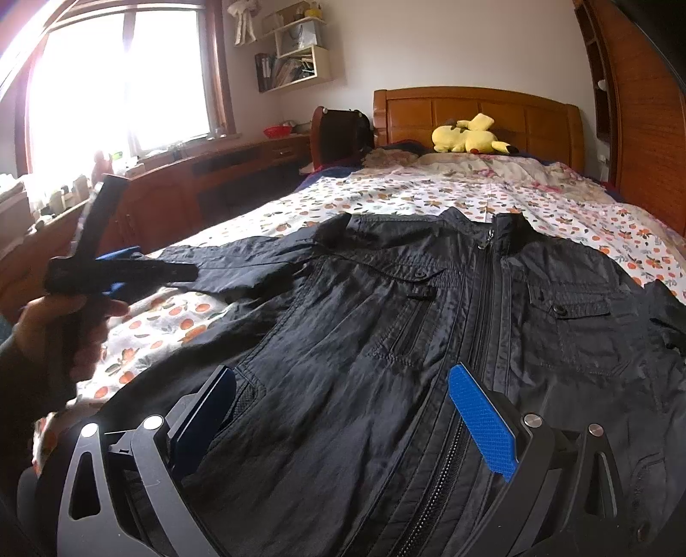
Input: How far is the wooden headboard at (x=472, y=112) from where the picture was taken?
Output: Close to 49.4 in.
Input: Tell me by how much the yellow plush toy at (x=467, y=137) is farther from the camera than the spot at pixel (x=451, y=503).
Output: By about 44.2 in.
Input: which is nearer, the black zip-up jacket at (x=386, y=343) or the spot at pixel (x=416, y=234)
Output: the black zip-up jacket at (x=386, y=343)
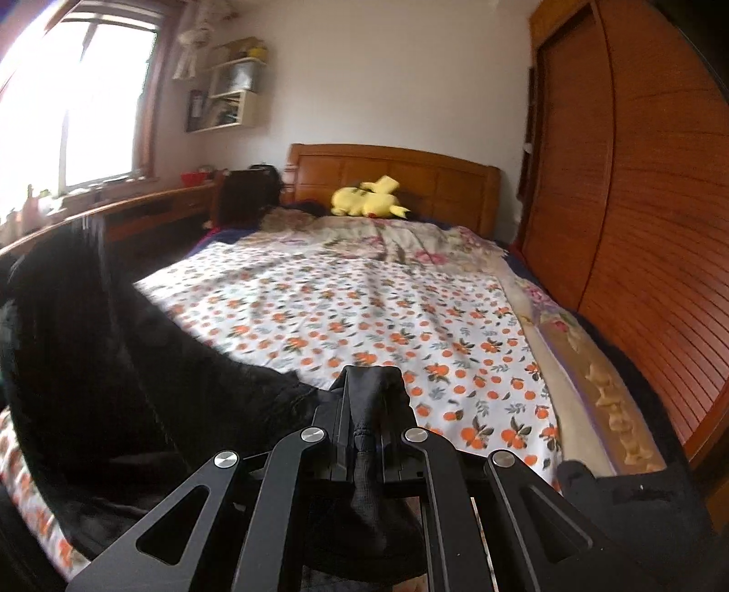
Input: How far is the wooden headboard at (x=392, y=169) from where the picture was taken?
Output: Close to 66.6 in.
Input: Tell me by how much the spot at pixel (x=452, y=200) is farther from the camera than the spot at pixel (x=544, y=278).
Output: By about 22.6 in.
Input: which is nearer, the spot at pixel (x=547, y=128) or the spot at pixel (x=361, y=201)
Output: the spot at pixel (x=547, y=128)
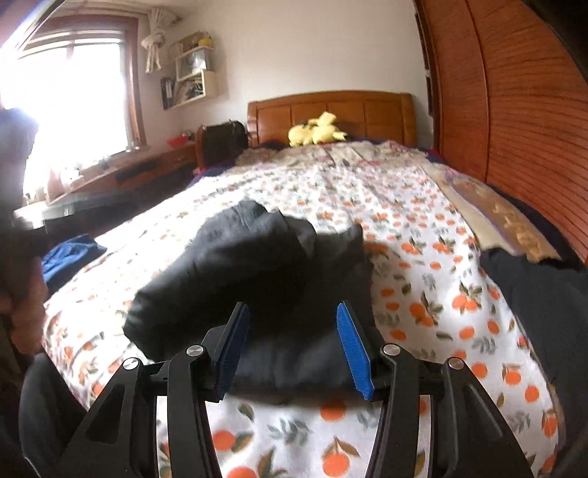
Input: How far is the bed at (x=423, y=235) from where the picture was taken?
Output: Close to 16.5 in.
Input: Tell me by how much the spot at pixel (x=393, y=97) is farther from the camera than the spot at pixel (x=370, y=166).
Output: By about 14.9 in.
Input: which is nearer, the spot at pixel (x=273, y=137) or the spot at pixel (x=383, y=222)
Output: the spot at pixel (x=383, y=222)
